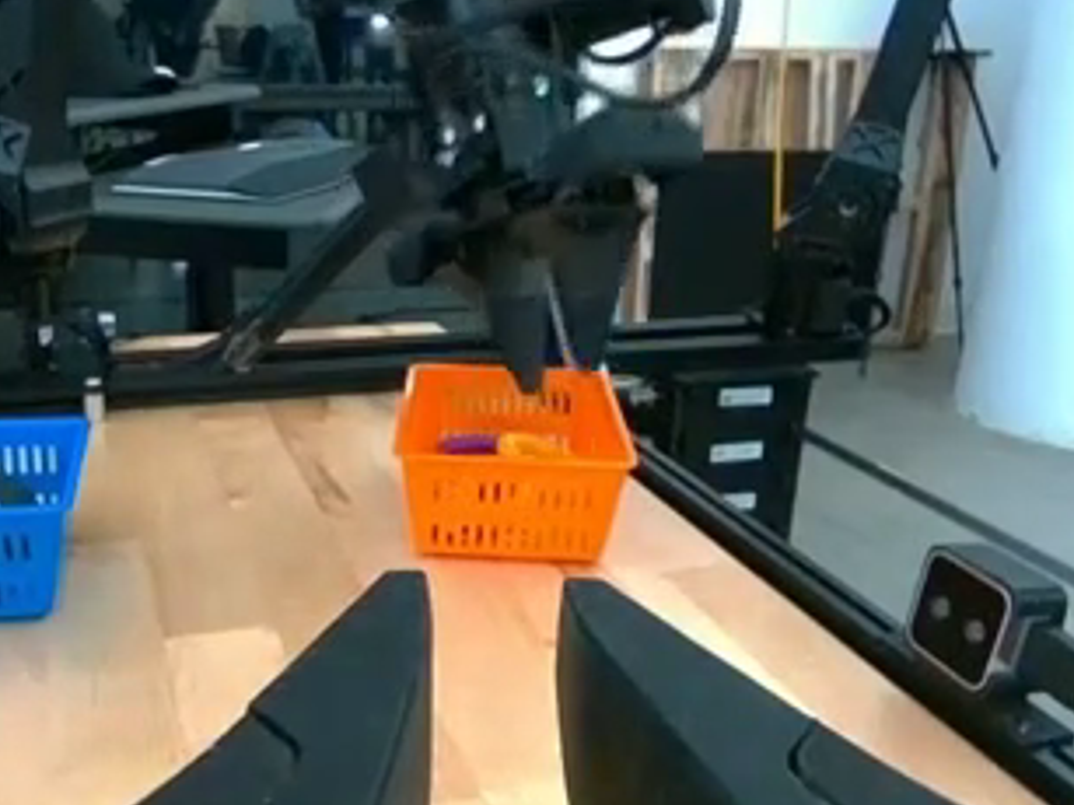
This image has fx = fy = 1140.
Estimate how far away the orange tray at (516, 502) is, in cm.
52.1
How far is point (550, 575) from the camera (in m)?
0.52
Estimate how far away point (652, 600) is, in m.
0.49
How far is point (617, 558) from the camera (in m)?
0.53
